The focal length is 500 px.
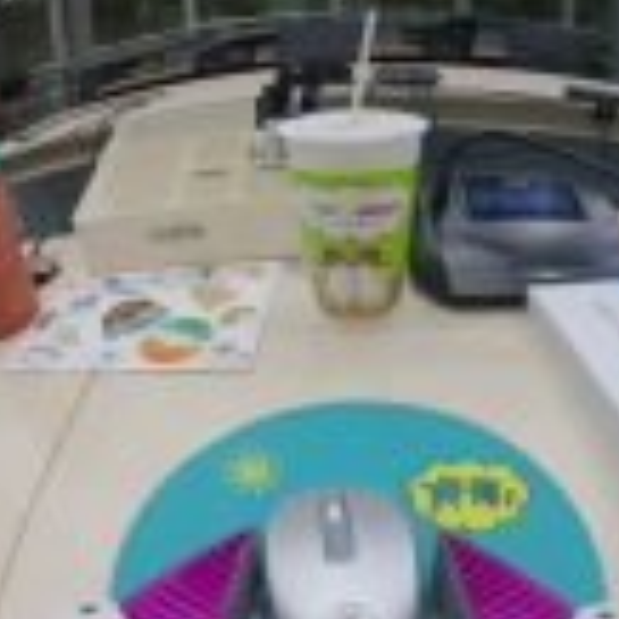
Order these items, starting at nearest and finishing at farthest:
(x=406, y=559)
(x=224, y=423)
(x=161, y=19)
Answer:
(x=406, y=559) → (x=224, y=423) → (x=161, y=19)

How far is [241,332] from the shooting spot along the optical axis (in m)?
0.35

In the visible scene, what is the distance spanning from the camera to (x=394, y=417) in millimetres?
264

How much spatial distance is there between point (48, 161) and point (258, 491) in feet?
5.39

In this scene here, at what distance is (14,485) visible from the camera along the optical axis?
241mm

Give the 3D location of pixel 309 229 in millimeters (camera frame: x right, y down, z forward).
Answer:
(0, -50, 308)

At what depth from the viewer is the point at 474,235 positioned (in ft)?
1.22

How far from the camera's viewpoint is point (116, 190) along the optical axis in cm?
47.0

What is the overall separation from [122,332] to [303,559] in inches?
10.15

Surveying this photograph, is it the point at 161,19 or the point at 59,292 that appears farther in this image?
the point at 161,19

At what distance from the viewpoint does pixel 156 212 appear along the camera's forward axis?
42.0 centimetres

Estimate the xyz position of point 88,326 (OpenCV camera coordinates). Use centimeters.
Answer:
(-18.0, 1.1, 37.6)

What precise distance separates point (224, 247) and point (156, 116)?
196 mm

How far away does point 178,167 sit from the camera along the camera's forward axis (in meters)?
0.47

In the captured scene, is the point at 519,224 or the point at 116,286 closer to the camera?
the point at 519,224

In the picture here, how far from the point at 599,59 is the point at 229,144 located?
5.76m

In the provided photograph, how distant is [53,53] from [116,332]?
17.217ft

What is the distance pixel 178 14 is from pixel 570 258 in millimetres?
5055

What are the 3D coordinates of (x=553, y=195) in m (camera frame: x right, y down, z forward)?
(0.213, -0.105, 0.394)

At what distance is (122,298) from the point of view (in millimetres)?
408

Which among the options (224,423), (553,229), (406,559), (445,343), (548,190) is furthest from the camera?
(548,190)

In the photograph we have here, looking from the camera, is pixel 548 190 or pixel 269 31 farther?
pixel 269 31

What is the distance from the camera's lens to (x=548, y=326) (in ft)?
0.99
